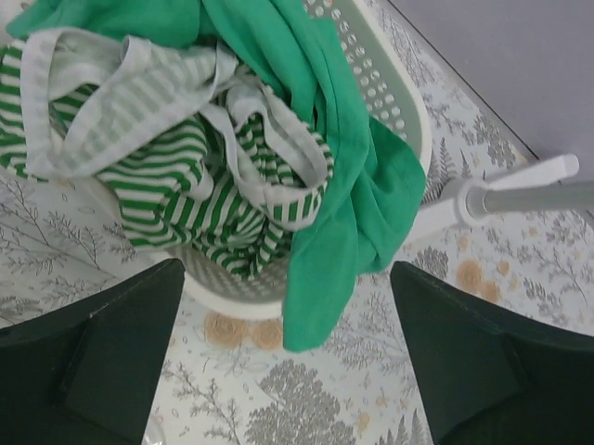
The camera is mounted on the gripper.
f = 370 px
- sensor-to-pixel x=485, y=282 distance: 44 centimetres
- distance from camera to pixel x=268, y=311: 25 centimetres
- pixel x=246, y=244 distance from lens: 25 centimetres
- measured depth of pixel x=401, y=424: 39 centimetres
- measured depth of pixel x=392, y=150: 31 centimetres
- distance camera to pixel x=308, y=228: 25 centimetres
